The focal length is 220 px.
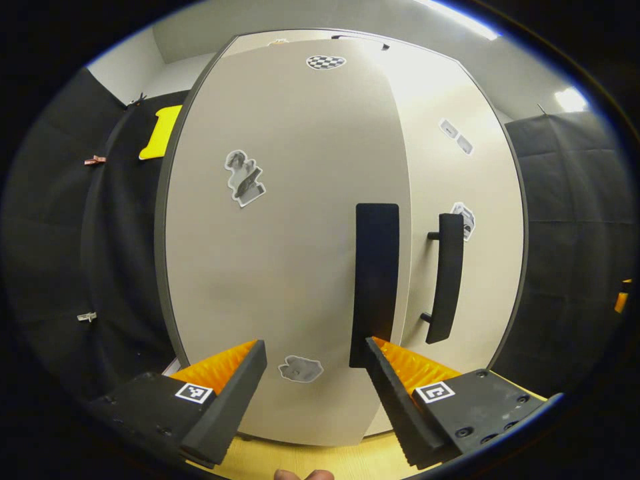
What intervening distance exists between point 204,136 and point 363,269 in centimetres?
22.9

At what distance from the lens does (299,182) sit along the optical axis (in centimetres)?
18.7

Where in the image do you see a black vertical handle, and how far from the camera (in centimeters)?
(375, 283), 14.1 centimeters

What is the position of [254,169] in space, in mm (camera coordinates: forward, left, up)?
(189, 63, 77)

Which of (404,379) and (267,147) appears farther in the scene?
(267,147)

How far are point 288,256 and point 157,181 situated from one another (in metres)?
0.75

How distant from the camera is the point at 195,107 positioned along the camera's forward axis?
18.8cm

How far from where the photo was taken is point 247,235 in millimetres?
191

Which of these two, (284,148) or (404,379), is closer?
(404,379)

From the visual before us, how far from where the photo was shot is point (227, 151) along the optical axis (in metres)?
0.19

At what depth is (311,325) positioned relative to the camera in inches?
7.58

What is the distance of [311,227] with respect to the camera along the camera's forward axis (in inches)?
7.43

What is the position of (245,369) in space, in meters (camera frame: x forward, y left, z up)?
(0.097, 0.043, -0.086)

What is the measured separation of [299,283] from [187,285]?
0.12m

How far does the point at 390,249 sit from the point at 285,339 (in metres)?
0.15

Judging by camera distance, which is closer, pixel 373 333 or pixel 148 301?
pixel 373 333

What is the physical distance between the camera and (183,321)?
7.52 inches

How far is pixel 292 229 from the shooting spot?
0.621 ft
